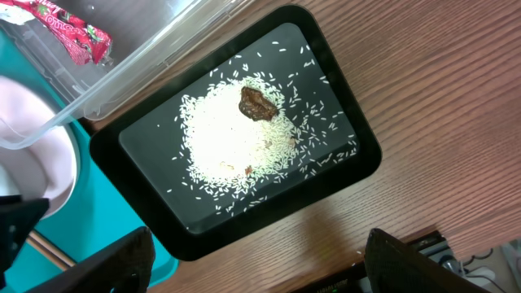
Input: Estimate the sideways and vertical offset of the red-and-silver wrapper from the gripper's line of sight.
Output: 16.0 cm left and 5.9 cm up.
Input: Question for the scene: gripper goes 14 cm ahead in its facing direction — is the black tray seen at (134, 146) still beyond it? (Y/N)
Output: Y.
Input: The gripper needs to line up with the black tray seen at (134, 146); what side-to-side move does that take?
Output: 15.3 cm left to line up with the black tray seen at (134, 146).
Input: What forward distance along the approach axis separates the fingertips from the red-and-silver wrapper?
Output: 18.6 cm forward.
